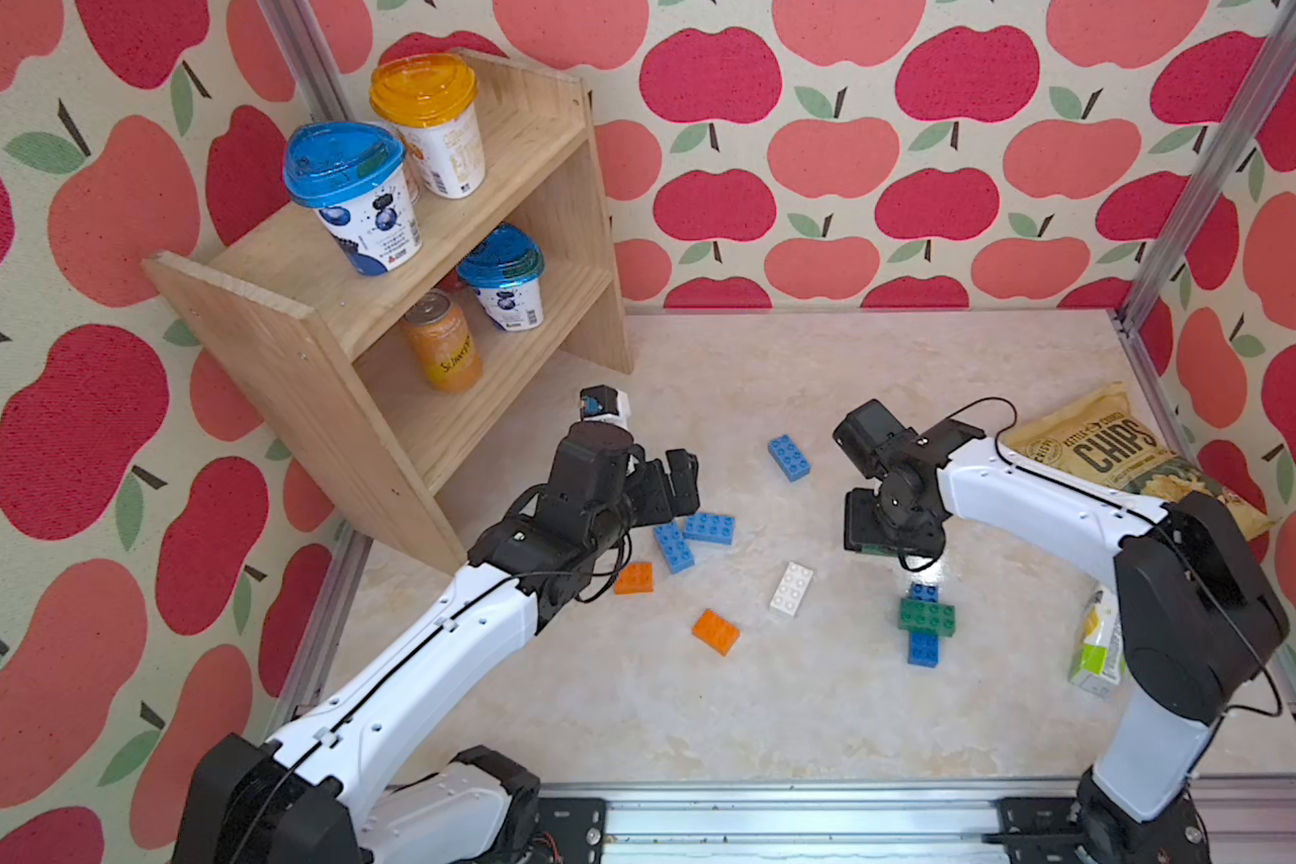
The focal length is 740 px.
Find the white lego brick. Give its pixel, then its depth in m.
(789, 597), 0.911 m
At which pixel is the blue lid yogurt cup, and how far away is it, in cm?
(361, 188), 59.6 cm
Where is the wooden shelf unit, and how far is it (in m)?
(410, 391), 0.858 m
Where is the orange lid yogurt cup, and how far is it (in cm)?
(429, 94), 66.3 cm
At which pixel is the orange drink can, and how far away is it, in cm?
(444, 345), 79.9 cm
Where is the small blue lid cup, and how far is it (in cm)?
(504, 268), 84.9 cm
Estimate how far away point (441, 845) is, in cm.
57.0
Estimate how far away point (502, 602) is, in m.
0.54
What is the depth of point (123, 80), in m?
0.65
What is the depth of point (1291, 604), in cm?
91.8
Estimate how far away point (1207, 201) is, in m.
1.07
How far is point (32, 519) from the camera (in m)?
0.57
